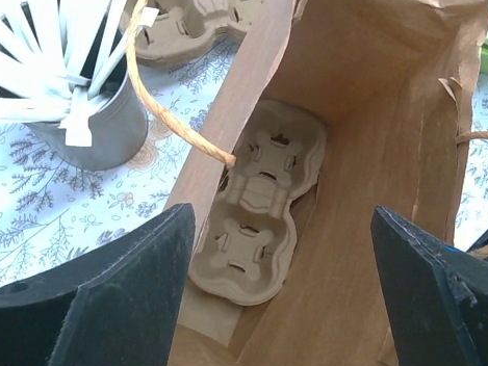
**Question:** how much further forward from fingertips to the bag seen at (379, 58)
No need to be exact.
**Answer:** 18 cm.

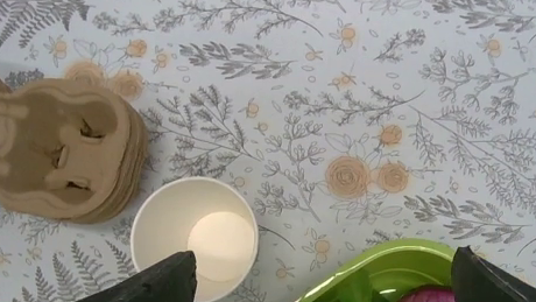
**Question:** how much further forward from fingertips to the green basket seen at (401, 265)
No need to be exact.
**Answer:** 10 cm.

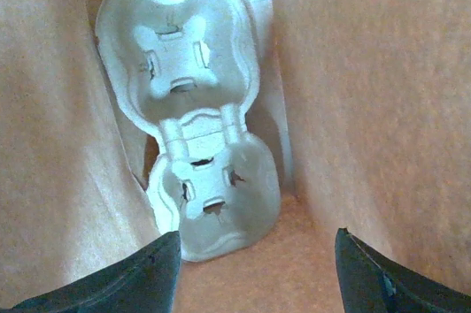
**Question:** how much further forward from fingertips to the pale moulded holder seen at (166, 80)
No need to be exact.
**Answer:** 18 cm.

